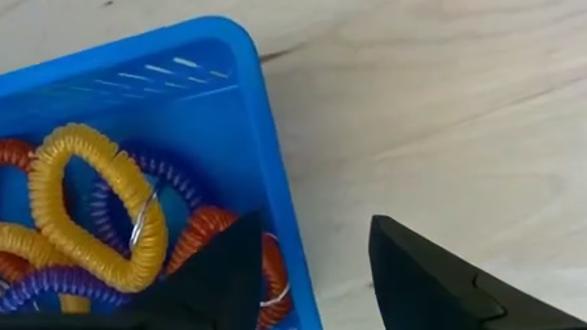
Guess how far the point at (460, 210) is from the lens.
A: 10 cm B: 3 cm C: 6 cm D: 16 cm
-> D
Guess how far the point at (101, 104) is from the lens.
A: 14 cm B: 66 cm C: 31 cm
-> A
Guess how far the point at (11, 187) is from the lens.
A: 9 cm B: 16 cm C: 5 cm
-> B
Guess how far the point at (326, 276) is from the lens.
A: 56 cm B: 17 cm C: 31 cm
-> B
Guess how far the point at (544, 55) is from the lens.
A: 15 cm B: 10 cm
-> A
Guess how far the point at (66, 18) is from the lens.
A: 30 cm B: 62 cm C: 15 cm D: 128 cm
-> C
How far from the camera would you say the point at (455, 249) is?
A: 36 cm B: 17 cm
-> B
